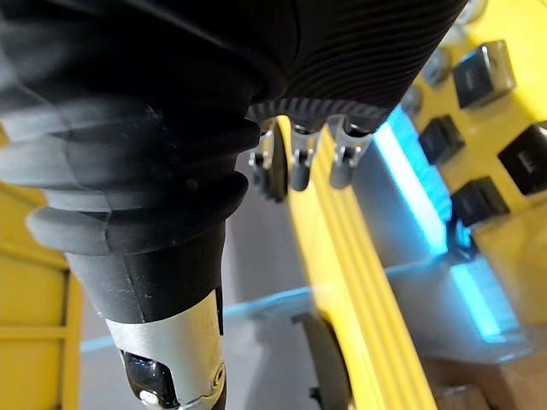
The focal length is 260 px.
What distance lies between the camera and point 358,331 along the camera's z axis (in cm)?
29.9

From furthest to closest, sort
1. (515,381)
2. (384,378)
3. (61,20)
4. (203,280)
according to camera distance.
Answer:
(515,381) > (384,378) > (203,280) > (61,20)

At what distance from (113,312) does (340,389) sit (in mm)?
396

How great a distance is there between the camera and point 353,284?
0.319 m

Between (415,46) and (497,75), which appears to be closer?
(415,46)

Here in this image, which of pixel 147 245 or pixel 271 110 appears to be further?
pixel 271 110

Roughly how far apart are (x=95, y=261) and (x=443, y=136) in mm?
832

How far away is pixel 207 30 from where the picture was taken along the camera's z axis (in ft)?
0.160

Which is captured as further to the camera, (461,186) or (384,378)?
(461,186)

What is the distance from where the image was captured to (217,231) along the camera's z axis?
0.076 metres

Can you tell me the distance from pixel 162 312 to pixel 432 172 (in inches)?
34.87

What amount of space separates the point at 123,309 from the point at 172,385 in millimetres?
39

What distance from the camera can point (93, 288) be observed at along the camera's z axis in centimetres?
7.0

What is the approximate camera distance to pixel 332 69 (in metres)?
0.078

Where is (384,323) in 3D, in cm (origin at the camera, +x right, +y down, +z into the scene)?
(14.0, 12.9, 31.4)

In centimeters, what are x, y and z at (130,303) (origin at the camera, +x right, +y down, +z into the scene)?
(-4.0, 2.5, 7.4)

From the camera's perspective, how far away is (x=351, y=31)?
64 millimetres

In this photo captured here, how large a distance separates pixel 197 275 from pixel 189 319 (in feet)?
0.064

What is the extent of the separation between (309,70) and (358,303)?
0.292m

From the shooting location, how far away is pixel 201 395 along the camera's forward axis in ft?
0.334

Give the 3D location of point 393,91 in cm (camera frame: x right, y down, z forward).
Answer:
(4.5, -4.5, 9.2)

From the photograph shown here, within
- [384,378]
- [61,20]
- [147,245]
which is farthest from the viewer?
[384,378]

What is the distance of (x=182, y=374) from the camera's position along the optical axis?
0.310ft
